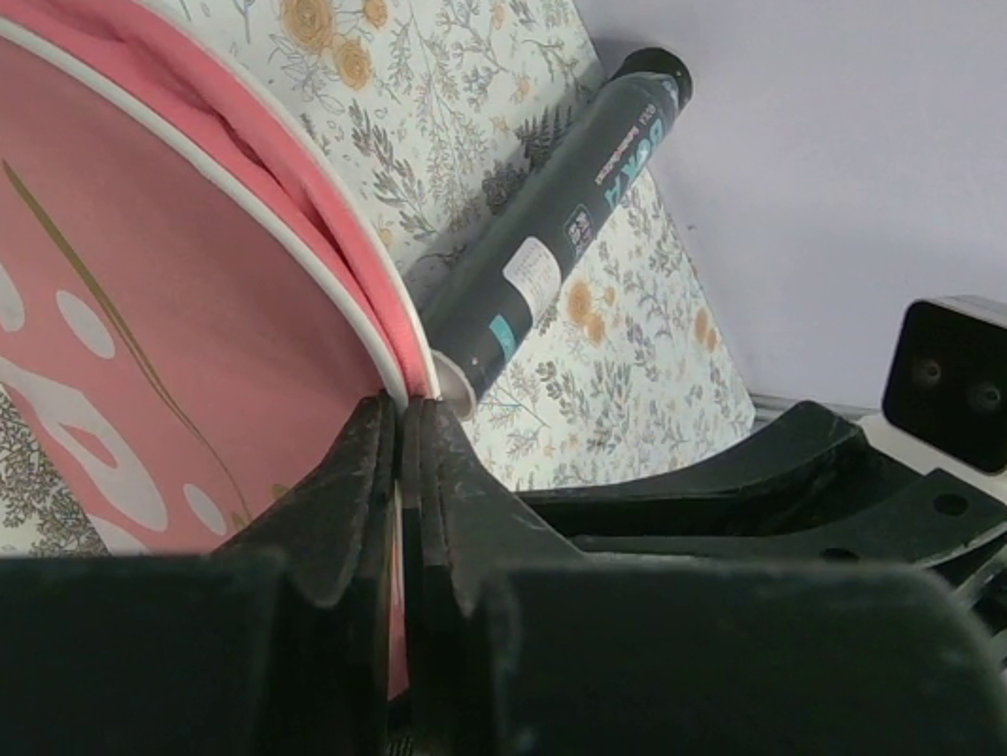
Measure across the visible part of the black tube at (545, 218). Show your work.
Real size ≈ 5.9 cm
Endpoints: (516, 197), (584, 248)
Size in the image = √((584 − 516)² + (248 − 197)²) = 85 px
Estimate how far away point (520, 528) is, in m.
0.084
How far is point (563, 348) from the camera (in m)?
0.683
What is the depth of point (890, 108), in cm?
64.9
